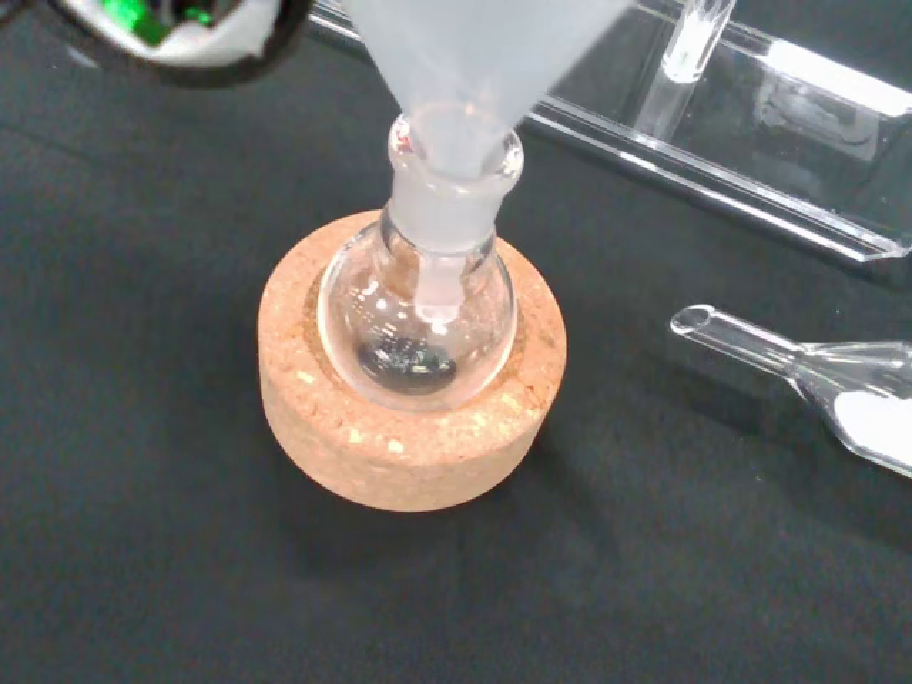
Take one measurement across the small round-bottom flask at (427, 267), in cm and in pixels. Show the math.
True span: about 4.2 cm
Edge pixels: (336, 254), (508, 279)
Apparent span = sqrt((508 - 336)^2 + (279 - 254)^2) = 174 px
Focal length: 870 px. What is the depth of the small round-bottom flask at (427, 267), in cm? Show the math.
Distance = focal length * true span / apparent span = 870 * 4.2 / 174 = 21.0 cm
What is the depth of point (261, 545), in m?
0.209
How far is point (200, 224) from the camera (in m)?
0.261
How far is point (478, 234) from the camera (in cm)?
18.3
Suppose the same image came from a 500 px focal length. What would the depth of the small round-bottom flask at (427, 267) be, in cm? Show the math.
Distance = focal length * true span / apparent span = 500 * 4.2 / 174 = 12.1 cm
